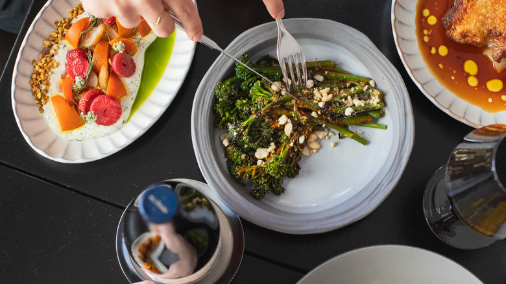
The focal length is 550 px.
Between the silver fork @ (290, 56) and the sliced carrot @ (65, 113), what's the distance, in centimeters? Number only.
29.6

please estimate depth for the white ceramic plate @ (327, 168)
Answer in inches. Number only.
26.6

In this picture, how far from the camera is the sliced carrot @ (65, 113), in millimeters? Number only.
705

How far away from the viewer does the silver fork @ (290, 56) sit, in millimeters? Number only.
661

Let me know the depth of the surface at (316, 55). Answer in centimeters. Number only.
69.3

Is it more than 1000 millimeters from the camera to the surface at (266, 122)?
No

